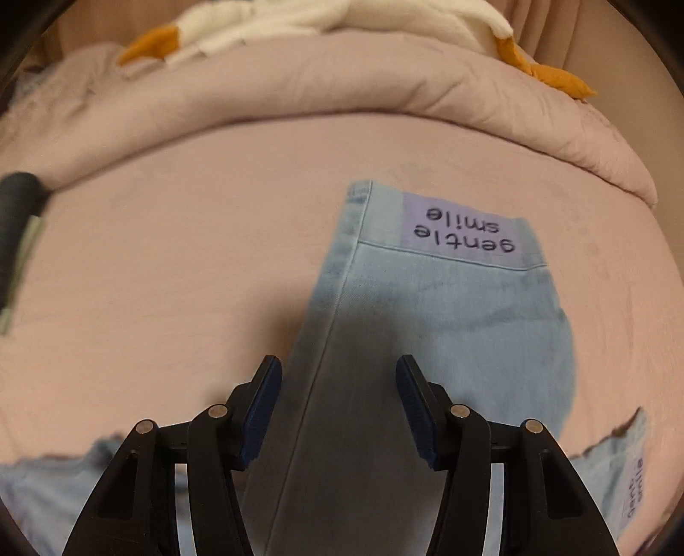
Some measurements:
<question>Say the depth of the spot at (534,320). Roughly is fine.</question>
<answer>~15 cm</answer>
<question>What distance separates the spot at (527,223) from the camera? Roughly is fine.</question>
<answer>~19 cm</answer>
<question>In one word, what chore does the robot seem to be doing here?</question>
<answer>Folding</answer>
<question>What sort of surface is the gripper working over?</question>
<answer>It is working over a soft surface covered in pale pink fabric, like a bed.</answer>
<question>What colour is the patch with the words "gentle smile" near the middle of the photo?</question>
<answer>The patch is light purple.</answer>
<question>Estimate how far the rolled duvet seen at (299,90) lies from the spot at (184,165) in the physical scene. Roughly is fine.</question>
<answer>~14 cm</answer>
